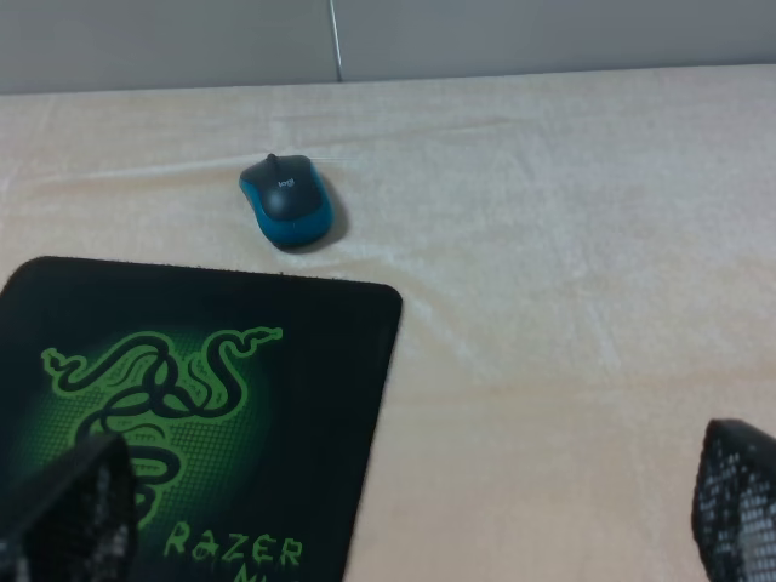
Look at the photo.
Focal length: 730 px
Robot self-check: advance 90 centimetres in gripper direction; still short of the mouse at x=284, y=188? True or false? False
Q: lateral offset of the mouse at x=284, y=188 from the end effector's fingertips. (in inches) 2.9 to the left
